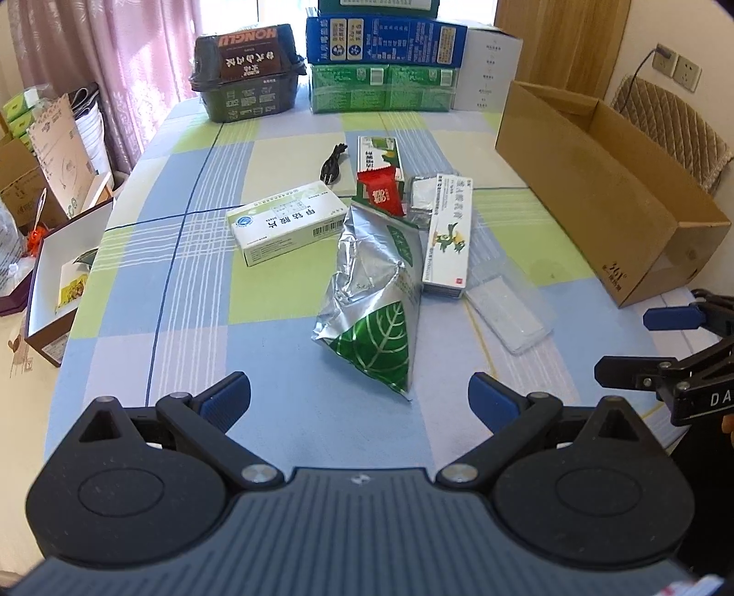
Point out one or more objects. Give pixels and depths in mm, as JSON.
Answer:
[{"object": "table", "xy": [193, 330], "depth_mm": 277}, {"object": "green-and-white box", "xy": [377, 156], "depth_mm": 407}]

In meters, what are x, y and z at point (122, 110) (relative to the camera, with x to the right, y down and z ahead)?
(-1.074, -0.820, 1.094)

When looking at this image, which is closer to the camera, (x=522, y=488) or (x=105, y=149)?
(x=522, y=488)

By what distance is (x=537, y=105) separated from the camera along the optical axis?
1.196 feet

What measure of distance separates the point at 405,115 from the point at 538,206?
0.297 m

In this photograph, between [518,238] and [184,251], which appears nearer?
[184,251]

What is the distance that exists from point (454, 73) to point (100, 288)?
2.113 ft

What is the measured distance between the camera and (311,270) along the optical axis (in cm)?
32.7

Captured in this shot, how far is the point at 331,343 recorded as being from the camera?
0.231 meters

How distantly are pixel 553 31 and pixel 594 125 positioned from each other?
415mm

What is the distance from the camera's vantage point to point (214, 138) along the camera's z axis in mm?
492

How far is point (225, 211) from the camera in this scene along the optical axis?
1.248ft

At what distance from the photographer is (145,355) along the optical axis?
257mm

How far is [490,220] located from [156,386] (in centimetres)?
39.6

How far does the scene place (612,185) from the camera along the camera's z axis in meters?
0.282

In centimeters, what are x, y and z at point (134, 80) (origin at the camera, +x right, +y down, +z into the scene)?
(-99.6, -93.3, 103.3)

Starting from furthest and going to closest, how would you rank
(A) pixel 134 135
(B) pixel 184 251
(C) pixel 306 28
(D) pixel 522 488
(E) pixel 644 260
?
(A) pixel 134 135, (C) pixel 306 28, (B) pixel 184 251, (E) pixel 644 260, (D) pixel 522 488

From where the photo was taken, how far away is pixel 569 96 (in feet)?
1.382
